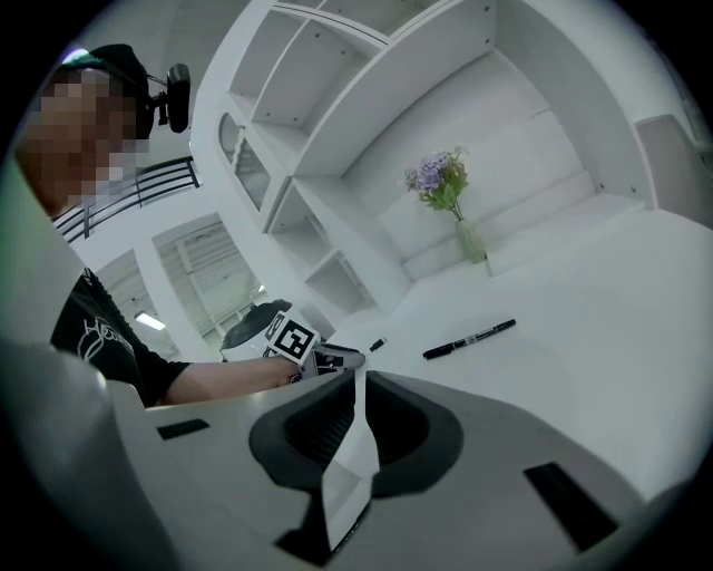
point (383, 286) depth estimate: 20.9 inches.
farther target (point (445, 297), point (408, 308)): Point (408, 308).
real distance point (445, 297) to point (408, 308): 4.4 inches.
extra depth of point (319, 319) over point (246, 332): 18.1 inches.
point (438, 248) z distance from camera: 21.6 inches.
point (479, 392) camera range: 5.8 inches.
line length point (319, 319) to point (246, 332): 21.9 inches.
